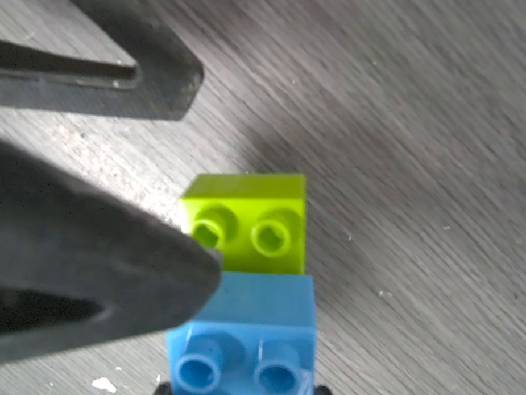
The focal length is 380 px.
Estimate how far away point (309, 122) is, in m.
0.123
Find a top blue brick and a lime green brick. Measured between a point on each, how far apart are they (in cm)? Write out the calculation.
Top blue brick: at (240, 353), depth ~ 7.6 cm
Lime green brick: at (244, 210), depth ~ 8.7 cm
Difference across the image ~ 2.6 cm
Depth difference = 8.7 - 7.6 = 1.1 cm
Distance = sqrt(difference across the image**2 + depth difference**2) = sqrt(2.6**2 + 1.1**2) = 2.8 cm
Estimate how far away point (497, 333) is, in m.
0.137
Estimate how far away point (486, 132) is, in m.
0.117
